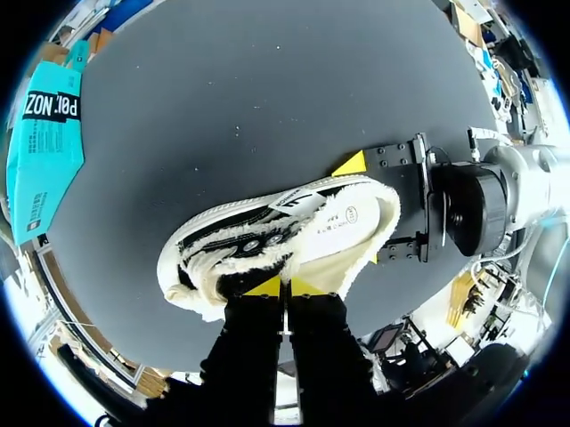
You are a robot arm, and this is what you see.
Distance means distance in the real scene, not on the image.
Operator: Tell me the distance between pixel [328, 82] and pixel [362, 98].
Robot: About 1.7 inches
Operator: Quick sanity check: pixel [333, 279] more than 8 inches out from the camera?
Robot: No
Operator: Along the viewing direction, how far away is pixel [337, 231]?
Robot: About 7.0 inches
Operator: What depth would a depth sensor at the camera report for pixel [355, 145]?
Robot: About 7.3 inches
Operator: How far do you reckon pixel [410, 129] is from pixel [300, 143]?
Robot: About 5.8 inches
